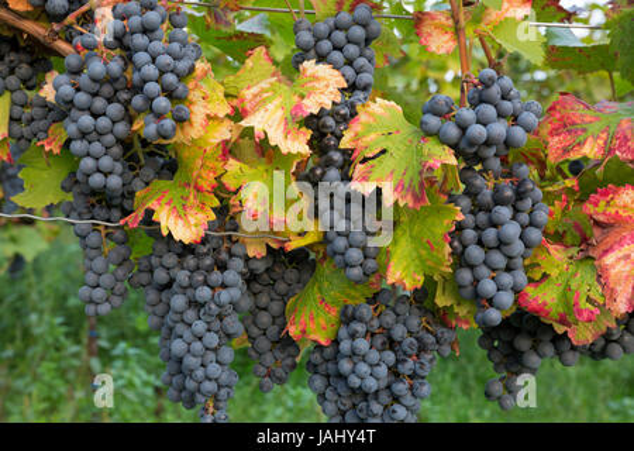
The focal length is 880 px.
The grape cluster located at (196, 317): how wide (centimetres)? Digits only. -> 8.0
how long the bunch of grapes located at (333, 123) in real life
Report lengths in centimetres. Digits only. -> 20.3
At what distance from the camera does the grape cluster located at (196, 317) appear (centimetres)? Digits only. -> 69.8
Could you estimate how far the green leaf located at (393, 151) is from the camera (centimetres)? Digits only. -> 63.1
